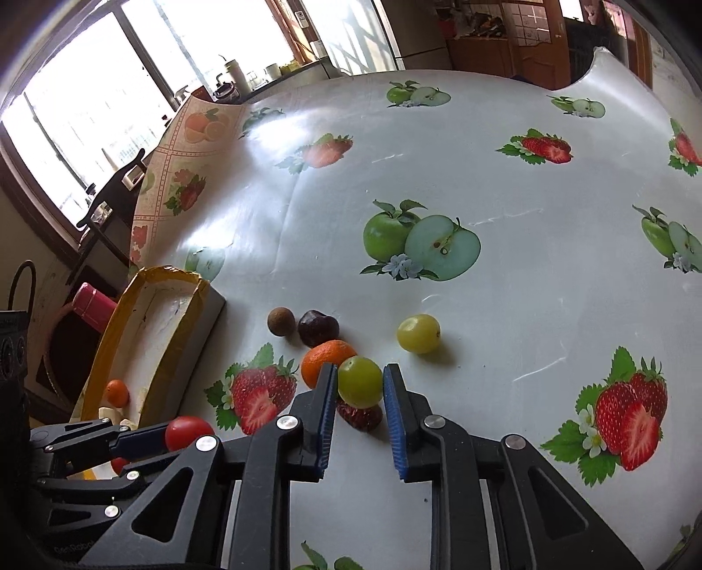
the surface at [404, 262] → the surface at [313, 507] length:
7.1 inches
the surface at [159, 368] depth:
7.1 inches
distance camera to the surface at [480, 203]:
7.9 inches
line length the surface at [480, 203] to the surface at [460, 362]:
5.4 inches
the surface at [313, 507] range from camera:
5.1 inches
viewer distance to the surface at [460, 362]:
5.9 inches
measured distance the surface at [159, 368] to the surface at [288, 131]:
13.6 inches
